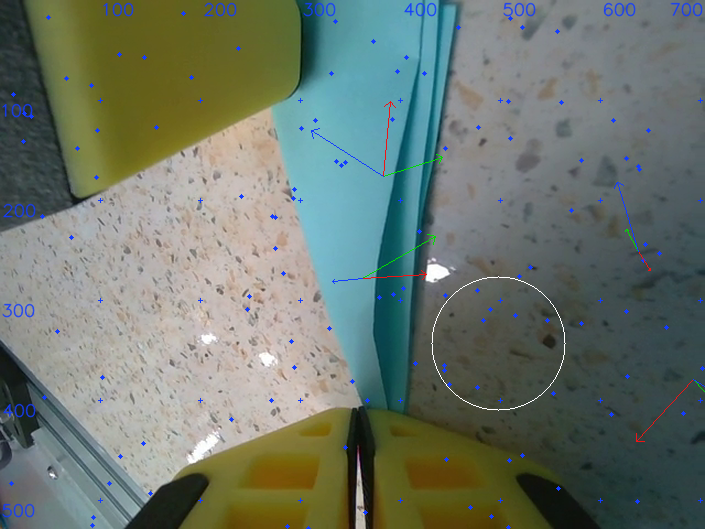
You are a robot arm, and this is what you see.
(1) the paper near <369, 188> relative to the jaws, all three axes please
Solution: right: 0.1 cm, up: 5.2 cm and forward: 0.4 cm
